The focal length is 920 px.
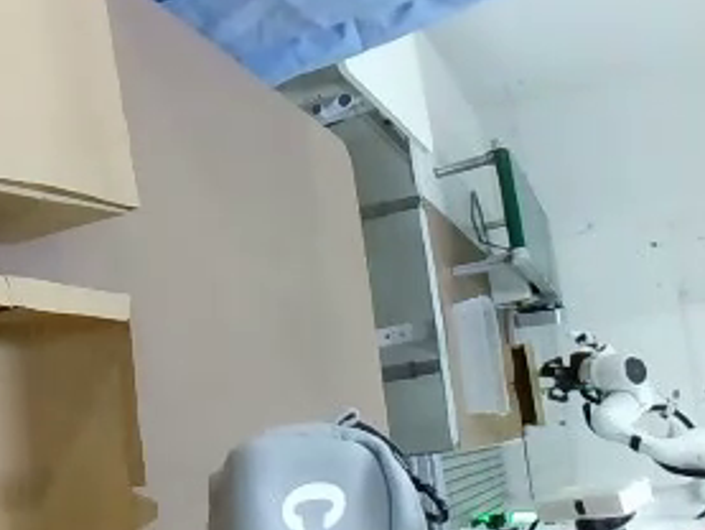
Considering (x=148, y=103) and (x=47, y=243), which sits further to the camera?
(x=148, y=103)

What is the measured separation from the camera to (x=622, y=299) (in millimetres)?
3982

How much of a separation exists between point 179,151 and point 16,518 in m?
0.392

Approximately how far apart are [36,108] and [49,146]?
0.83 inches

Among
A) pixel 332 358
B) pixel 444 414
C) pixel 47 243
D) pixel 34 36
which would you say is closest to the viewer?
pixel 34 36

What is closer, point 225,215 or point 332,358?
point 225,215

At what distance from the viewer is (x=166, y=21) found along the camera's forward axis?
0.829m

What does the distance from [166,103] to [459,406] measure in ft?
5.672

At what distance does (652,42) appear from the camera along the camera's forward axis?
147.53 inches

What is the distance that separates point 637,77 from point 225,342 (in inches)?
143.34

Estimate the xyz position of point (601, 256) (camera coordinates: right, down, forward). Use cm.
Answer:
(111.1, -6.1, 403.1)

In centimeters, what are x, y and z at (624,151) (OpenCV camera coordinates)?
(122.5, -53.0, 404.0)

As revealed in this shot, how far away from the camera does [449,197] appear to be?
2.760m

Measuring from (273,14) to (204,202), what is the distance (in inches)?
9.47

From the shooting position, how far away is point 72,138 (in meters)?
0.475

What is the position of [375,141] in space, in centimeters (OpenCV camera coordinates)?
(6.8, -34.6, 257.2)

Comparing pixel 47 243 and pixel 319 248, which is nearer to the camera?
pixel 47 243

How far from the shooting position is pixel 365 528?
42.2 cm

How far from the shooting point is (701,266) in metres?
3.891

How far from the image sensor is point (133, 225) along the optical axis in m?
0.698

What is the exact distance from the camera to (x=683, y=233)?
3.934 meters

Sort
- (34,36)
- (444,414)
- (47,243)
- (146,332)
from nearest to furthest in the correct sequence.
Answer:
1. (34,36)
2. (47,243)
3. (146,332)
4. (444,414)

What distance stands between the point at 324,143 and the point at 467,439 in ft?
4.566
